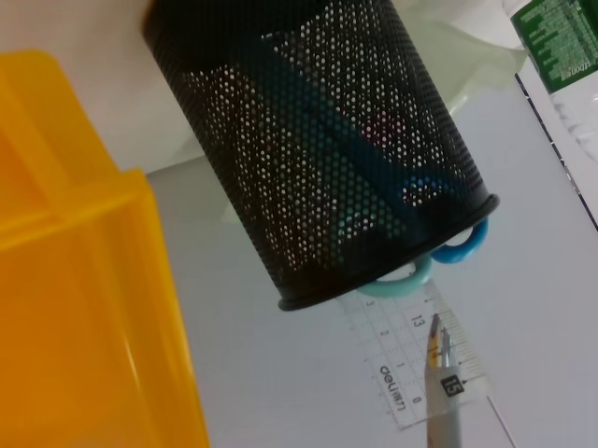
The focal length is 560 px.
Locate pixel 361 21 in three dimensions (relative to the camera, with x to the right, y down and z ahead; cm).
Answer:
(1.7, -6.2, 17.2)

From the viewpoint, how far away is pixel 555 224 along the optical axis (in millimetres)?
743

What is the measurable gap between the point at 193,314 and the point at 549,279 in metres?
0.472

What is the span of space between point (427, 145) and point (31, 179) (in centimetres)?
11.5

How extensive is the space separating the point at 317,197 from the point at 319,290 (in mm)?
28

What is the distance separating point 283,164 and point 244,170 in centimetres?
1.5

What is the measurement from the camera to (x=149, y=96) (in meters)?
0.250

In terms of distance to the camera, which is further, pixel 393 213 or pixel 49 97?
pixel 393 213

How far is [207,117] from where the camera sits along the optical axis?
18.1 cm

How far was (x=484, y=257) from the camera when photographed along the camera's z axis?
61.9 cm

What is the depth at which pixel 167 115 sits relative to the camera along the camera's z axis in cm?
29.0

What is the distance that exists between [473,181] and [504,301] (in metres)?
0.475

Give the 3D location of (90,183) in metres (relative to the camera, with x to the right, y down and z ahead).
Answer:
(-0.038, -0.007, 0.100)

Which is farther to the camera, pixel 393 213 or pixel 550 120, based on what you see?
pixel 550 120

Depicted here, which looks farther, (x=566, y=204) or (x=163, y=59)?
(x=566, y=204)

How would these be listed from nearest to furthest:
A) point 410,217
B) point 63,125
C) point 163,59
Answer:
point 63,125 < point 410,217 < point 163,59

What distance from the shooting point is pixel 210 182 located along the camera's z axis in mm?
435

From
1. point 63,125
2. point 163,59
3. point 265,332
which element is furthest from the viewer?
point 265,332

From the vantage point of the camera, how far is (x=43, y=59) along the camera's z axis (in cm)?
10.1

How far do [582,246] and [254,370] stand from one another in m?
0.546

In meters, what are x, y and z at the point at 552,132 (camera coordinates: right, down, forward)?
(0.352, -0.133, 0.812)

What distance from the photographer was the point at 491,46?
0.343 metres

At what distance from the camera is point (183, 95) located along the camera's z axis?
7.43 inches
